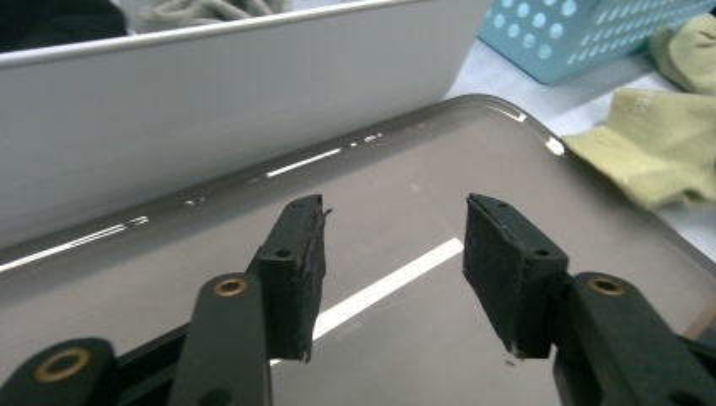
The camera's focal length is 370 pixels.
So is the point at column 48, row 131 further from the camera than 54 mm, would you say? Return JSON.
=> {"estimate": true}
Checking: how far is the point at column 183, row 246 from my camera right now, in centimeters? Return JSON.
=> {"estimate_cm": 15.3}
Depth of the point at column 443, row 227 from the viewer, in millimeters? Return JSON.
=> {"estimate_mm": 180}
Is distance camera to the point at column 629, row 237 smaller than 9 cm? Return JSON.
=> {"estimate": false}
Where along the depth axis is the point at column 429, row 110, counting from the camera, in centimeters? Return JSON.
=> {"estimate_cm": 22.9}
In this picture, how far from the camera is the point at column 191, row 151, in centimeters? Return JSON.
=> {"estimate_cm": 15.0}
